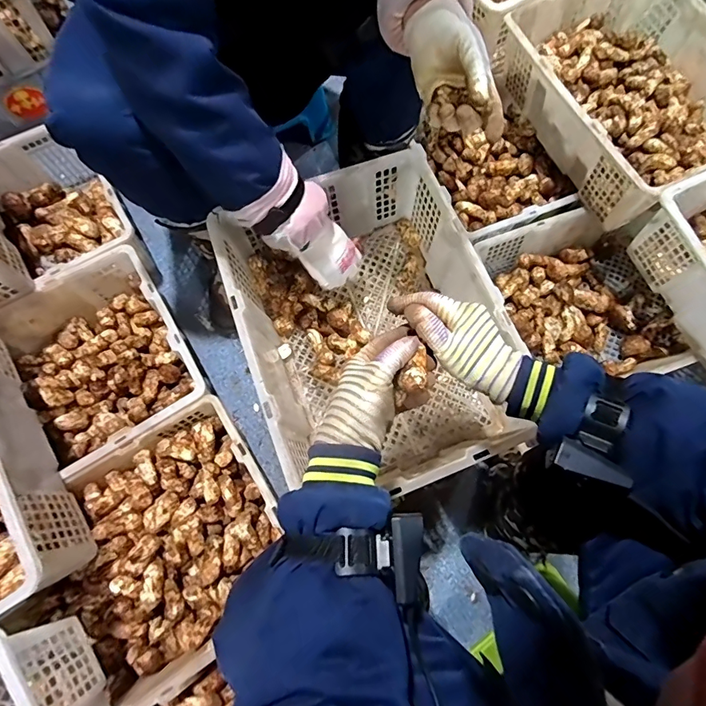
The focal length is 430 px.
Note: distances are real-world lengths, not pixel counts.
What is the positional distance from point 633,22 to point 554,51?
22.7 centimetres

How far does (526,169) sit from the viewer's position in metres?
0.96

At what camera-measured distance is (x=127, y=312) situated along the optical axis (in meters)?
0.96

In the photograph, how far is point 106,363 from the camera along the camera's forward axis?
2.976 ft

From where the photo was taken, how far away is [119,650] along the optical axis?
2.574 feet

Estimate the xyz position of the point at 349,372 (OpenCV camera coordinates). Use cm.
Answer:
(-0.2, 1.8, 42.6)

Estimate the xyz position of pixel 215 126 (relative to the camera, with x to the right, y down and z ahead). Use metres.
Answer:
(-0.146, -0.244, 0.467)

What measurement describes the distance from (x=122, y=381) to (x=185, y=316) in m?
0.19

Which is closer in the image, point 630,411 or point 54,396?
point 630,411

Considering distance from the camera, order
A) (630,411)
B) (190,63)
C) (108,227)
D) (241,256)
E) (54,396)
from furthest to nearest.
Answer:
(108,227), (54,396), (241,256), (190,63), (630,411)

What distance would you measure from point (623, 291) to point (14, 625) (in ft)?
4.43

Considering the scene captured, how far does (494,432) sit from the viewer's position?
0.70m

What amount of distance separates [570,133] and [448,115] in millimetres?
461

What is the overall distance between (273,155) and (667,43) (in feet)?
3.00

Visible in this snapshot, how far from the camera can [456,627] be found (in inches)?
31.46

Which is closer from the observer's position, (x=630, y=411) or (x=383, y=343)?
(x=630, y=411)

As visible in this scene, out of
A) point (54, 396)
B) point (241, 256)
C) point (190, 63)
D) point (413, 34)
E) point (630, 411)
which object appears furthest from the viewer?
point (54, 396)

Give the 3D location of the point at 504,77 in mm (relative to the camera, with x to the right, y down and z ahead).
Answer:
(341, -616, 920)

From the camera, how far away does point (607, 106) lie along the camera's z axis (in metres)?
0.79

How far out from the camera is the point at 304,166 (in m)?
1.12

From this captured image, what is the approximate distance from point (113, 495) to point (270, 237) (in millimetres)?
514

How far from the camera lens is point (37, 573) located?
22.02 inches

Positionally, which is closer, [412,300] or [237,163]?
[412,300]
